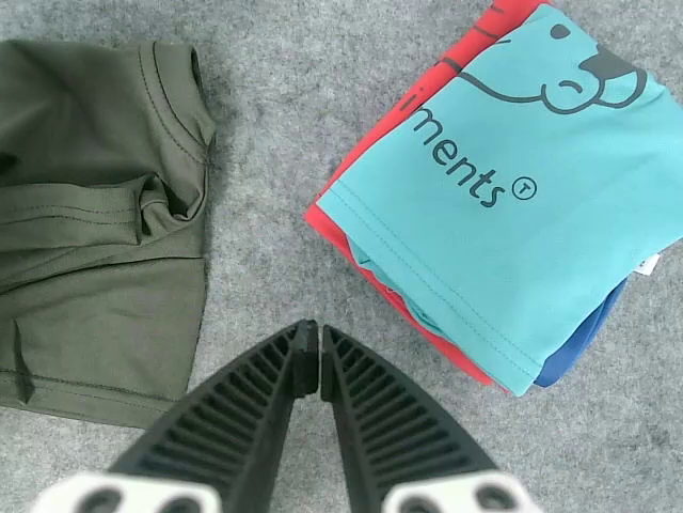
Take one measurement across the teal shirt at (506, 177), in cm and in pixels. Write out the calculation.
Physical size ≈ 14.6 cm
Endpoints: (410, 90), (624, 283)
Size in the image = √((624 - 410)² + (283 - 90)²) = 288 px
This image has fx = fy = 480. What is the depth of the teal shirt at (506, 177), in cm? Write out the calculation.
Distance from the camera = focal length × physical size / size in the image = 480 × 14.6 / 288 = 24.3 cm
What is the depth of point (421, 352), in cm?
29.7
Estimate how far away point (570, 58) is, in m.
0.24
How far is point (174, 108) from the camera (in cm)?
24.5
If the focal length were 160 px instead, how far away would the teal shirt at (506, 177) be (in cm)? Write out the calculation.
Distance from the camera = focal length × physical size / size in the image = 160 × 14.6 / 288 = 8.1 cm
